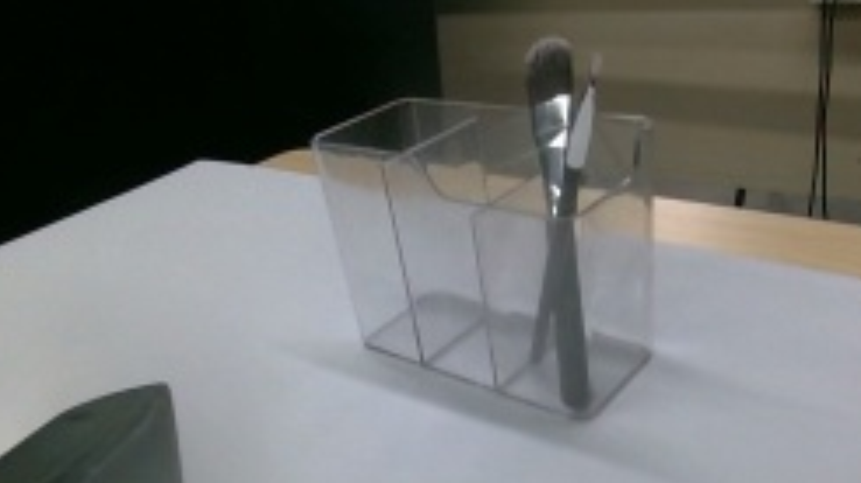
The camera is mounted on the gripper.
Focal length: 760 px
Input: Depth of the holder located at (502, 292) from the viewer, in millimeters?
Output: It's 281 mm away.
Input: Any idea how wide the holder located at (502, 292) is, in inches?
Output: roughly 5.1 in
